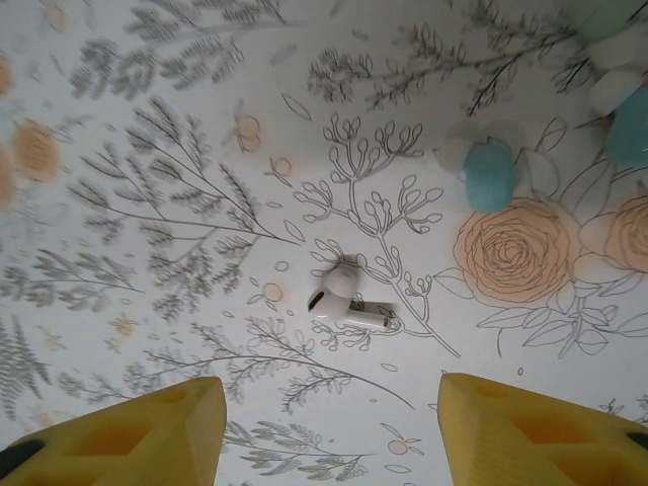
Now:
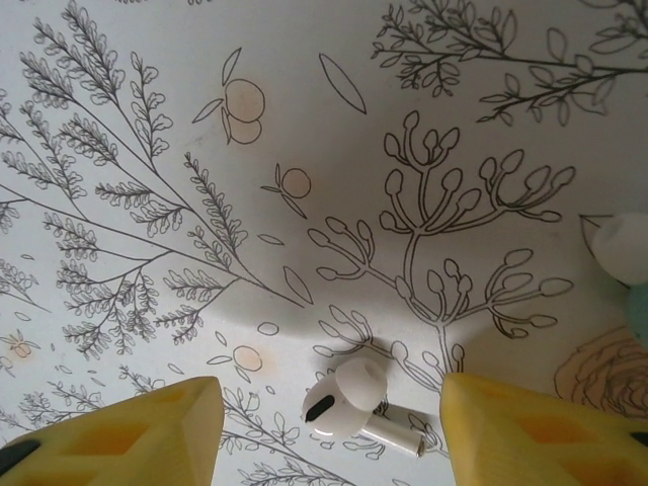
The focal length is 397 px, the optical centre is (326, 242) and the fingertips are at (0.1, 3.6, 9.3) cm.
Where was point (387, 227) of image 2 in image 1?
[336, 181]
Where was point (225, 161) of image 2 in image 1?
[242, 163]
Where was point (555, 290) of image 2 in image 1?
[434, 196]
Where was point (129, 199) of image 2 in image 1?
[190, 200]
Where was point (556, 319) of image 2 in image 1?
[441, 214]
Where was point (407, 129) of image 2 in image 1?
[333, 123]
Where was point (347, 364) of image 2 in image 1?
[330, 273]
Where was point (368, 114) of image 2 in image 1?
[312, 121]
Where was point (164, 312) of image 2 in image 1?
[217, 272]
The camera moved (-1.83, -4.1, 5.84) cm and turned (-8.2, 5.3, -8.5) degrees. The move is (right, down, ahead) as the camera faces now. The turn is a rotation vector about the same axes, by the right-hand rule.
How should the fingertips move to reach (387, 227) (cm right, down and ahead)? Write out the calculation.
Match in image 1: (336, 181)
Lens distortion: small
Without the rotation = (336, 181) rotated by (8.2, -5.3, 8.5) degrees = (313, 121)
Parallax in y = 121 - 227 = -106 px
Pixels from centre = 121 - 242 = -121 px
Depth = (focal length * move down - pixels from centre * move ahead) / parallax = (397 * (-4.1) - (-121) * 5.84) / (-106) = (-1627.7 - (-706.64)) / (-106) = -921.06 / (-106) = 8.7 cm
Right of the camera = (x - centre x) * depth / focal length = (387 - 326) * 8.7 / 397 = 1.3 cm
Down from the camera = (y - centre y) * depth / focal length = (227 - 242) * 8.7 / 397 = -0.3 cm
From the fingertips = (right, down, depth) - fingertips = (1.3, -0.3, 8.7) - (0.1, 3.6, 9.3) = (1.2, -3.9, -0.6) cm
Between the fingers? no
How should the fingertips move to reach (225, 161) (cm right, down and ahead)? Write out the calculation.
Match in image 1: (242, 163)
Lens distortion: small
Without the rotation = (242, 163) rotated by (8.2, -5.3, 8.5) degrees = (216, 84)
Parallax in y = 84 - 161 = -77 px
Pixels from centre = 84 - 242 = -158 px
Depth = (focal length * move down - pixels from centre * move ahead) / parallax = (397 * (-4.1) - (-158) * 5.84) / (-77) = (-1627.7 - (-922.72)) / (-77) = -704.98 / (-77) = 9.2 cm
Right of the camera = (x - centre x) * depth / focal length = (225 - 326) * 9.2 / 397 = -2.3 cm
Down from the camera = (y - centre y) * depth / focal length = (161 - 242) * 9.2 / 397 = -1.9 cm
From the fingertips = (right, down, depth) - fingertips = (-2.3, -1.9, 9.2) - (0.1, 3.6, 9.3) = (-2.4, -5.5, -0.1) cm
Between the fingers? no
